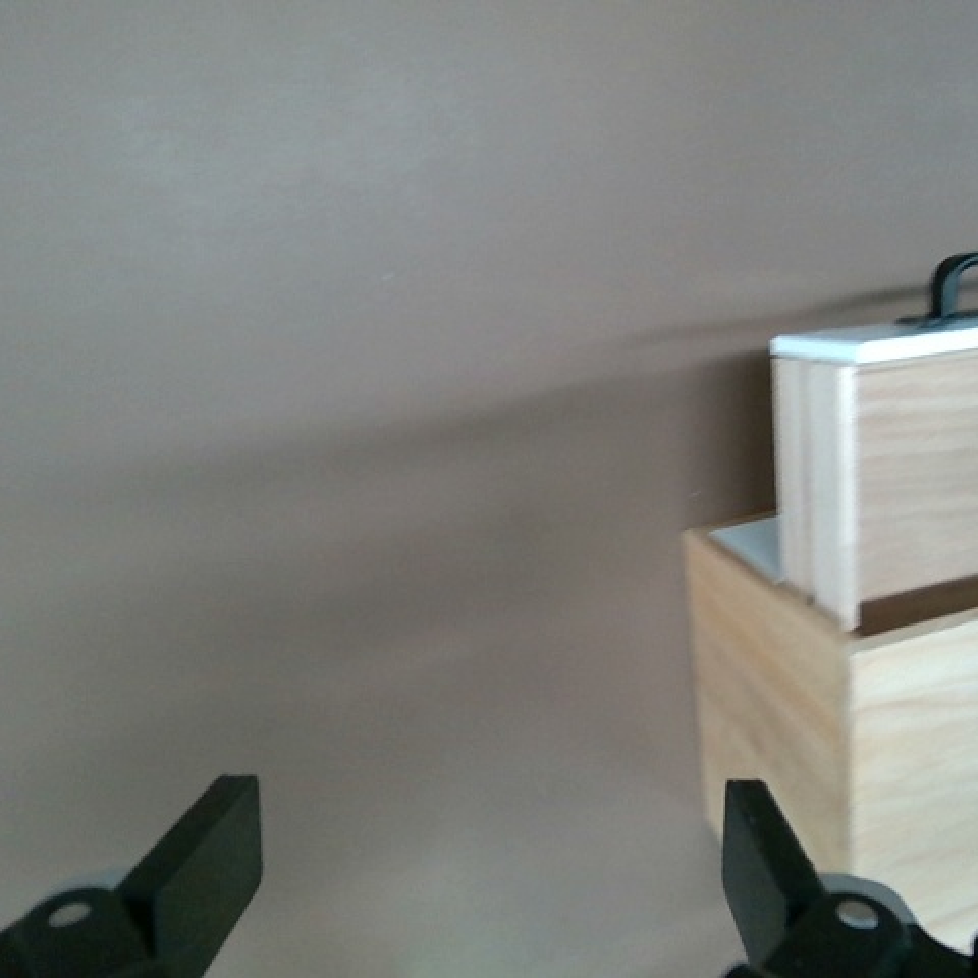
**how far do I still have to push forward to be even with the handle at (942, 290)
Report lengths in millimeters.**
The handle at (942, 290) is 261 mm ahead.

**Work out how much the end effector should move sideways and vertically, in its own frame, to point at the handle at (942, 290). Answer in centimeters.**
You'd move 21.9 cm right and 14.9 cm up.

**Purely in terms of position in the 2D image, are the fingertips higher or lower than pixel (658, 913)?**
In the 2D image, the fingertips appear higher than pixel (658, 913).

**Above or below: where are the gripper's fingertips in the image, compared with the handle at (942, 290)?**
The gripper's fingertips appear below the handle at (942, 290) in the image.

